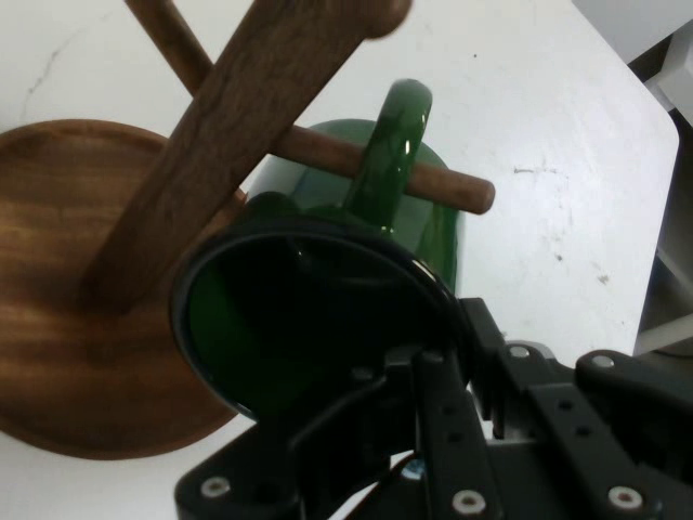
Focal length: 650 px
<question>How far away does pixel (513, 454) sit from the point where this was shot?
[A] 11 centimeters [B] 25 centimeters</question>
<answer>[A]</answer>
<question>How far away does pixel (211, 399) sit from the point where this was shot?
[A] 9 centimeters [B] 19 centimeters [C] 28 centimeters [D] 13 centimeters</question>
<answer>[C]</answer>
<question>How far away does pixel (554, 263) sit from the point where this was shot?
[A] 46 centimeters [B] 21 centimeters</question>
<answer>[A]</answer>
